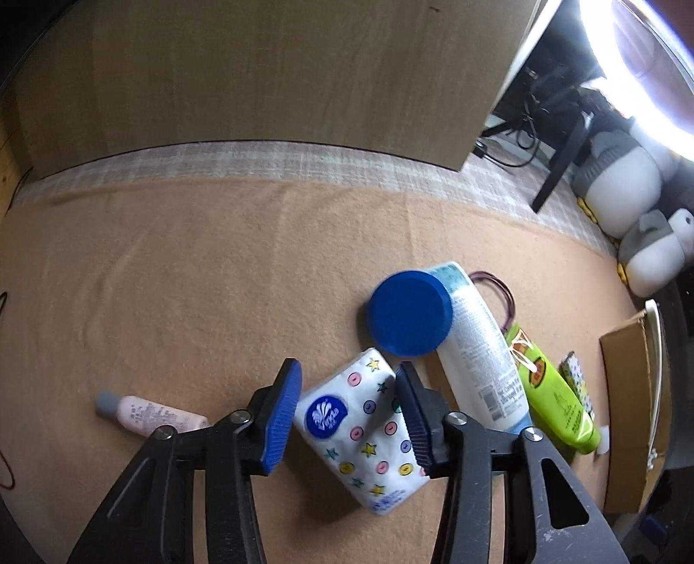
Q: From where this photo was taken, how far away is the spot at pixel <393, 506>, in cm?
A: 9.7 centimetres.
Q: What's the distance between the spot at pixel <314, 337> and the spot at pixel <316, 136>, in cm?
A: 17.5 centimetres.
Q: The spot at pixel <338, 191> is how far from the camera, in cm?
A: 19.4 centimetres.
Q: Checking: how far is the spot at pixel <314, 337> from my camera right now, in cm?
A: 15.1 centimetres.
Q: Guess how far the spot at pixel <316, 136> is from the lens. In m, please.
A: 0.207 metres.
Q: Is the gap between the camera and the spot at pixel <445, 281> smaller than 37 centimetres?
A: Yes.
